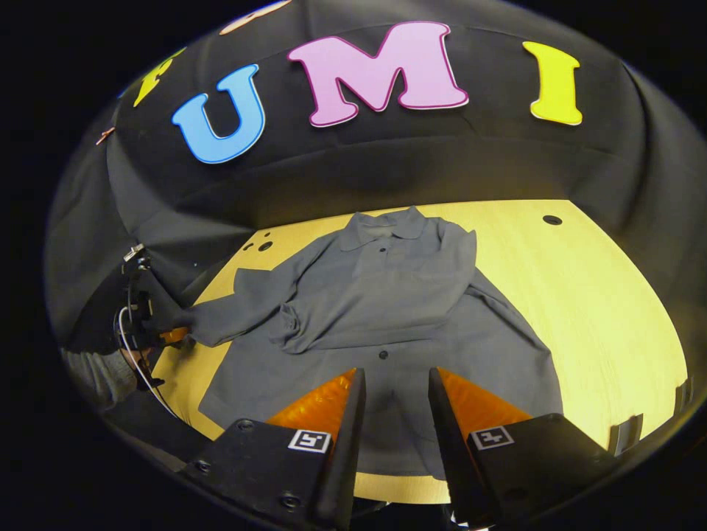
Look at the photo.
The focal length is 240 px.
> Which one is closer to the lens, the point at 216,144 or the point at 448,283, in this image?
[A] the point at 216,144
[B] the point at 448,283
[B]
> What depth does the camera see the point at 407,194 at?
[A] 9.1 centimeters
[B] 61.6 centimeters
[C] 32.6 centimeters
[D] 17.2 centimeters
[B]
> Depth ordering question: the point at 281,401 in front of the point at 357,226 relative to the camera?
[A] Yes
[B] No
[A]
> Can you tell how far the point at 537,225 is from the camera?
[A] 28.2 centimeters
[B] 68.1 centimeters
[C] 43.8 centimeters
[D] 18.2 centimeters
[C]
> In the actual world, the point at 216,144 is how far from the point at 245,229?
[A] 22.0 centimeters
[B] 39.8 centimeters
[B]
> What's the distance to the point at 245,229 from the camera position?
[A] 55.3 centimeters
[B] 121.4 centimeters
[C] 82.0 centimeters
[C]
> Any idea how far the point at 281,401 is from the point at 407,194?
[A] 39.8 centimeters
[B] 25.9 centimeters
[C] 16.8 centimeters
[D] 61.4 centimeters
[D]
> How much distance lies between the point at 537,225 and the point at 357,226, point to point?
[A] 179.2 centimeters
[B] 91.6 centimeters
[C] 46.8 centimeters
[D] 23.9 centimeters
[C]
